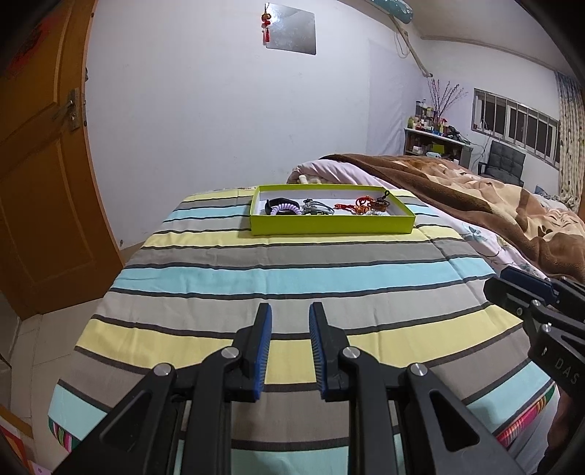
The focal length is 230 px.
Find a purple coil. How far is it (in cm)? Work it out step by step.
Pixel: (283, 206)
Edge pixels: (271, 209), (299, 208)
Span in pixels = √((299 - 271)² + (209 - 208)²) = 28 px
True span ≈ 4.7 cm
Depth = focal length × true span / span in pixels = 230 × 4.7 / 28 = 38.6 cm
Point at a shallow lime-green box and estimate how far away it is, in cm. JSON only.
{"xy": [397, 220], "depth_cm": 34.0}
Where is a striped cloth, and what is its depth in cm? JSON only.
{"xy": [407, 299], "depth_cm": 23.0}
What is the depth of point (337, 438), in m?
0.115
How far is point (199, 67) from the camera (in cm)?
85.1
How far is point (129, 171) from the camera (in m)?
0.946
